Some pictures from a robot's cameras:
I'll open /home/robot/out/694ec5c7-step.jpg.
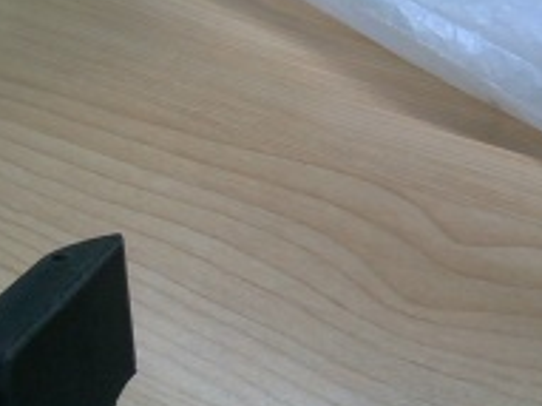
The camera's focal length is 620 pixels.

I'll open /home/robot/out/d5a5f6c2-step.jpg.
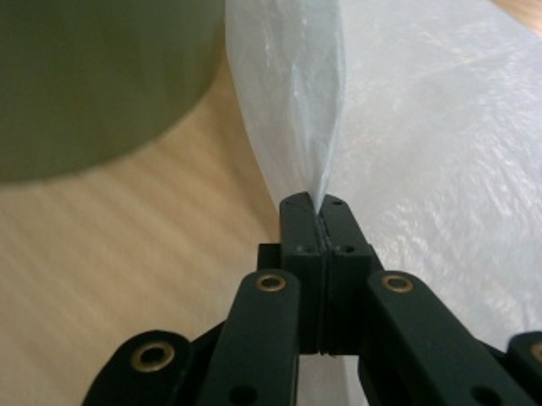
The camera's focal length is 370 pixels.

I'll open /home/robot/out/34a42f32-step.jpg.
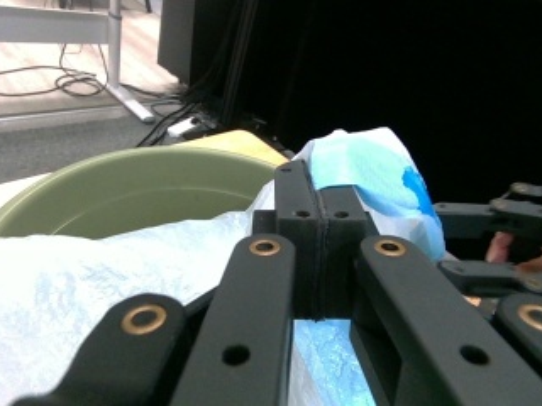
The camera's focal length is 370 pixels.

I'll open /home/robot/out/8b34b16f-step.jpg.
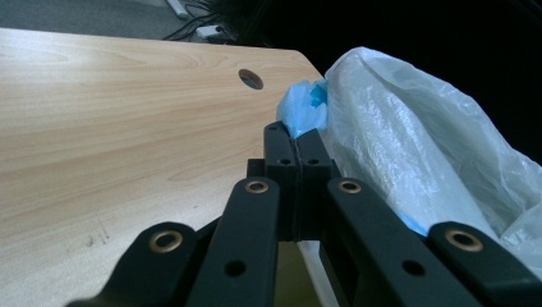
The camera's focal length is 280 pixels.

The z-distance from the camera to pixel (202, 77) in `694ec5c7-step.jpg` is 0.255 meters.
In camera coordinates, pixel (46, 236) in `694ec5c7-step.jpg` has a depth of 0.202 meters.
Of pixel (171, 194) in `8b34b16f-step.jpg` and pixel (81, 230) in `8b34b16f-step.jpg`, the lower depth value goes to pixel (81, 230) in `8b34b16f-step.jpg`.
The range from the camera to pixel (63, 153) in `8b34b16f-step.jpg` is 0.235 meters.
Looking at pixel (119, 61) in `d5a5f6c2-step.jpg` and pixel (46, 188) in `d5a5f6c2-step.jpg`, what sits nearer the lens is pixel (119, 61) in `d5a5f6c2-step.jpg`.
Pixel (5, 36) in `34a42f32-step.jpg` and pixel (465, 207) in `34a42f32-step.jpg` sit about 1.927 meters from each other.
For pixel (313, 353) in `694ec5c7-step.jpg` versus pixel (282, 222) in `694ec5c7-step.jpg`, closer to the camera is pixel (313, 353) in `694ec5c7-step.jpg`.
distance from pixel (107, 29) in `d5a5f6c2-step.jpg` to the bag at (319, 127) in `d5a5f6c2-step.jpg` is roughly 0.069 meters
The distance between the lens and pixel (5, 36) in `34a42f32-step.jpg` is 1.551 meters.
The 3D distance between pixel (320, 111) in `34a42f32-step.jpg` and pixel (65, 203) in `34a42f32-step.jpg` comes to 1.412 meters.
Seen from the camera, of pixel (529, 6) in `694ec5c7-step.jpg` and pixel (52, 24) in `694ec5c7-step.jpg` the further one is pixel (52, 24) in `694ec5c7-step.jpg`.
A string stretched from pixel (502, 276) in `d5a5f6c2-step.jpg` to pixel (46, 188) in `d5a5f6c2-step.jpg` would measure 0.156 meters.
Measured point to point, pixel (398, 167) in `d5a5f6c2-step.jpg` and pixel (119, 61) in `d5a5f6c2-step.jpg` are 0.103 meters apart.
